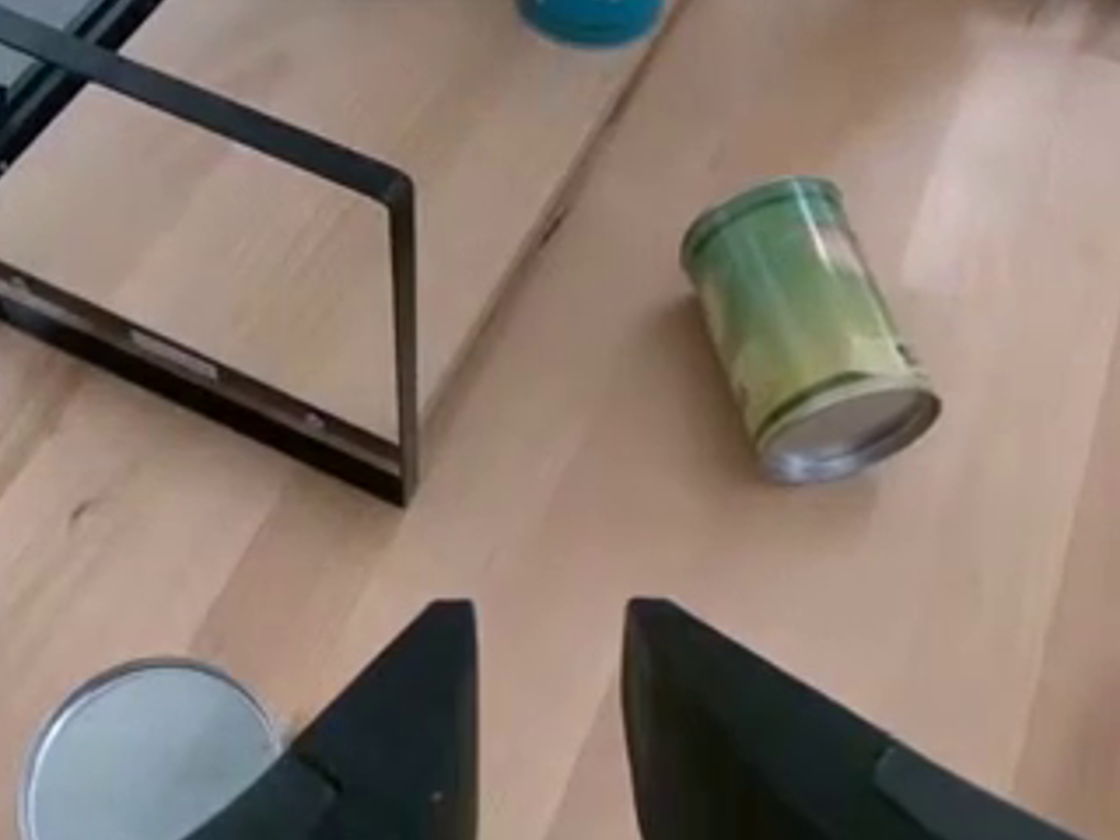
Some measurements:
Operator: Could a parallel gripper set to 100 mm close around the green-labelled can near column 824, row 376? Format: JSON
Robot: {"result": true}
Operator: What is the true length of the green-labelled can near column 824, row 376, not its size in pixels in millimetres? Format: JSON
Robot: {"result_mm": 114}
